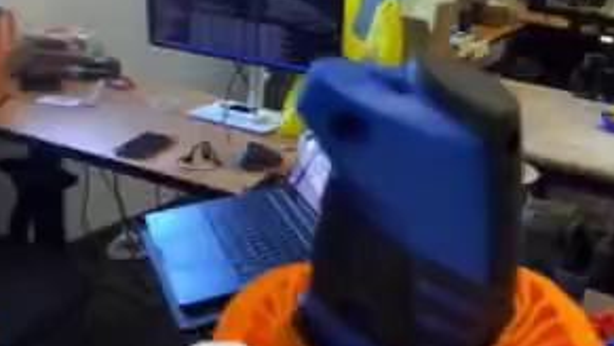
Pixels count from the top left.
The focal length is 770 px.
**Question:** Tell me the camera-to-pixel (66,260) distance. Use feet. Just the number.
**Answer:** 6.8

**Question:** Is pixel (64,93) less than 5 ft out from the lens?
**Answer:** no

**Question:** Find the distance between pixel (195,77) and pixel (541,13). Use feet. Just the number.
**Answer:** 7.0

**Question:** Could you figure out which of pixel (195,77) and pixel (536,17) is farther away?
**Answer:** pixel (536,17)

